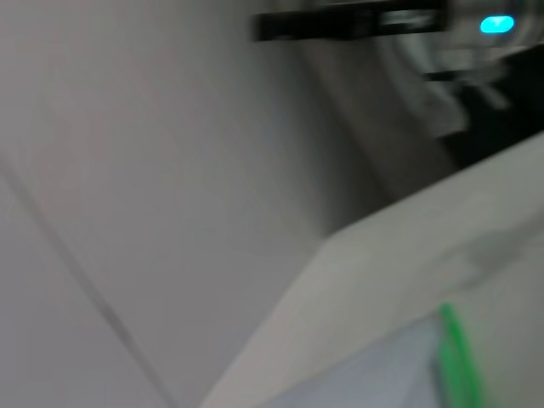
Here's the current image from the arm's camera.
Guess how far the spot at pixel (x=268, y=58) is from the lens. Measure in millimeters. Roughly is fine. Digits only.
1095

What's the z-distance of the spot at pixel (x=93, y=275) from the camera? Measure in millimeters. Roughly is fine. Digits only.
611

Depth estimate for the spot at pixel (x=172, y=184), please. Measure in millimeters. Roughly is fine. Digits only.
758

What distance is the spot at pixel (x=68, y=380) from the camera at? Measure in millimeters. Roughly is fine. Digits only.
545

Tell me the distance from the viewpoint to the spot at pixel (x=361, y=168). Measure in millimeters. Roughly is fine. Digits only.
1256

